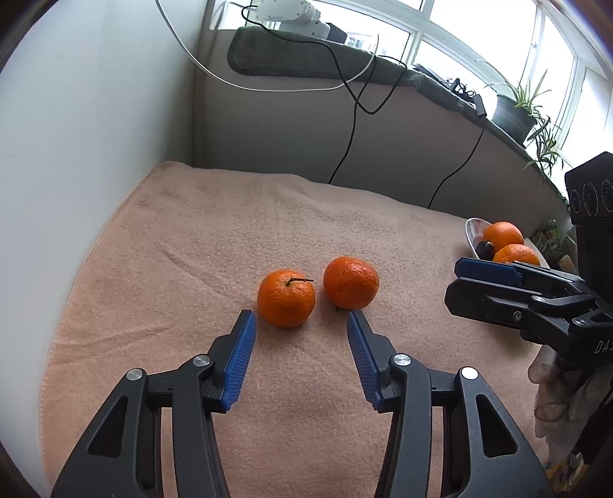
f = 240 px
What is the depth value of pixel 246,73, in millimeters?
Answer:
277 millimeters
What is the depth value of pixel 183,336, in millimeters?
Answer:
126 millimeters
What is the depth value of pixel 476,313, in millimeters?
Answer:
86 millimeters
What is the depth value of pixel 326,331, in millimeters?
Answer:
153 millimeters
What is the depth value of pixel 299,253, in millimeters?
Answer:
195 millimeters
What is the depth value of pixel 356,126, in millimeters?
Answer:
348 millimeters
